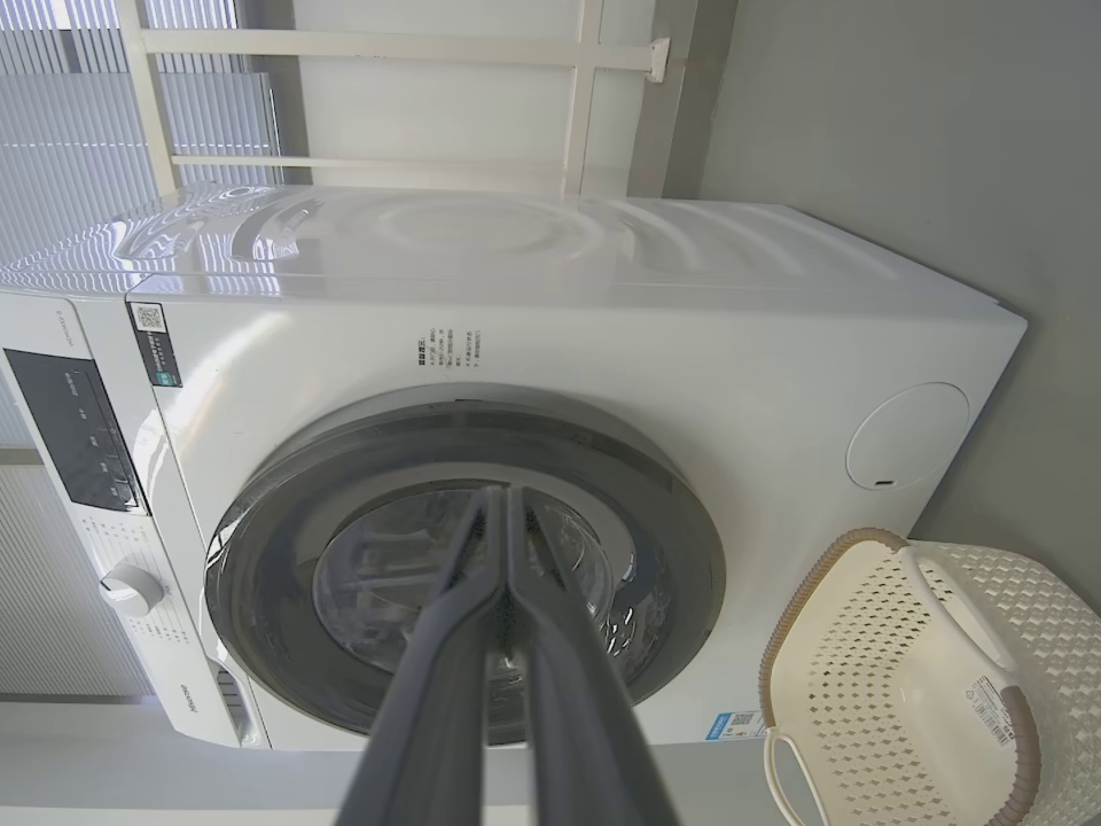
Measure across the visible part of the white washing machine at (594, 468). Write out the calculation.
Physical size ≈ 70.2 cm
Opposite edges: (49, 468), (945, 468)
Size in the image = 945 − 49 = 896 px
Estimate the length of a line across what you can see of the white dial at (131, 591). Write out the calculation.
Physical size ≈ 4.6 cm
Opposite edges: (110, 570), (150, 610)
Size in the image = √((150 − 110)² + (610 − 570)²) = 57 px
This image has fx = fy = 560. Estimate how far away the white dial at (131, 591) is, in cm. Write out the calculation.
Distance from the camera = focal length × physical size / size in the image = 560 × 4.6 / 57 = 45.2 cm
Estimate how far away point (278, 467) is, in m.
0.38
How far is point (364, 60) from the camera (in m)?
0.94
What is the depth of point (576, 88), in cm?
96.0
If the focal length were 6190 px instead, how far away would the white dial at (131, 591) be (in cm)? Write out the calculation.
Distance from the camera = focal length × physical size / size in the image = 6190 × 4.6 / 57 = 499.5 cm
